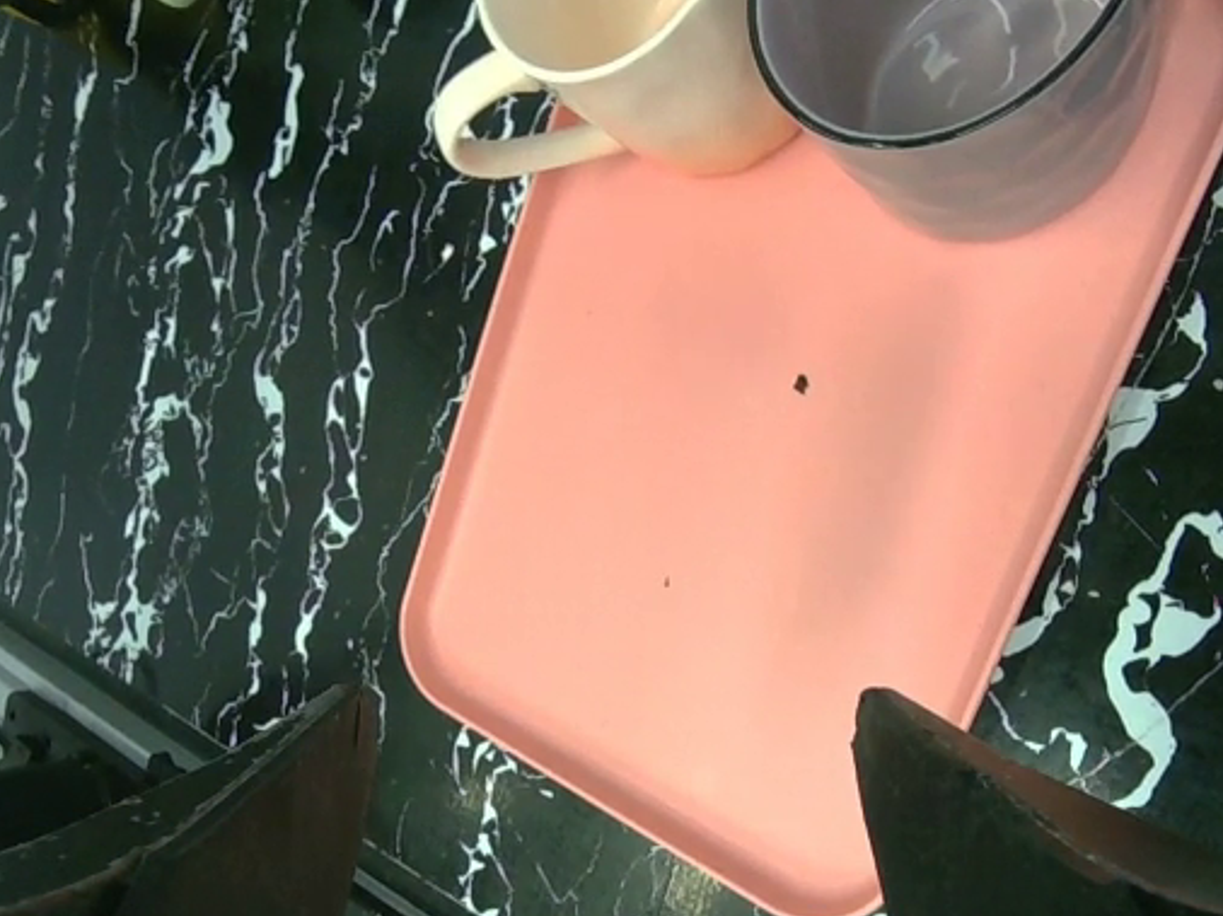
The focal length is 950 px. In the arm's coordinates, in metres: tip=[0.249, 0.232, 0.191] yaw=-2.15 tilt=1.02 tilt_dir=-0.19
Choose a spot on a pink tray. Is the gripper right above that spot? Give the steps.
Pink tray: pixel (680, 552)
Spot straight below the gripper: (908, 661)
Gap right in the image ≈ -0.080 m
Gap up in the image ≈ 0.038 m
Image right, in the arm's axes = (cos(yaw), sin(yaw)) = (cos(-2.15), sin(-2.15)) = (-0.547, -0.837)
Image up, in the arm's axes = (-sin(yaw), cos(yaw)) = (0.837, -0.547)
Move = gap right × image right + gap up × image up = -0.080 × (-0.547, -0.837) + 0.038 × (0.837, -0.547) = (0.076, 0.046) m
New position = tip + move = (0.249, 0.232) + (0.076, 0.046) = (0.325, 0.278) m
Distance to move = √(0.076² + 0.046²) = 0.089 m
Lined up (within 0.02 m)? 0.089 ≥ 0.02, so no
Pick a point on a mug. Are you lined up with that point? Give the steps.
Mug: pixel (653, 68)
Spot straight below the gripper: (908, 661)
Gap right in the image ≈ -0.040 m
Gap up in the image ≈ 0.159 m
Image right, in the arm's axes = (cos(yaw), sin(yaw)) = (cos(-2.15), sin(-2.15)) = (-0.547, -0.837)
Image up, in the arm's axes = (-sin(yaw), cos(yaw)) = (0.837, -0.547)
Move = gap right × image right + gap up × image up = -0.040 × (-0.547, -0.837) + 0.159 × (0.837, -0.547) = (0.155, -0.053) m
New position = tip + move = (0.249, 0.232) + (0.155, -0.053) = (0.404, 0.179) m
Distance to move = √(0.155² + (-0.053)²) = 0.164 m
Lined up (within 0.02 m)? 0.164 ≥ 0.02, so no
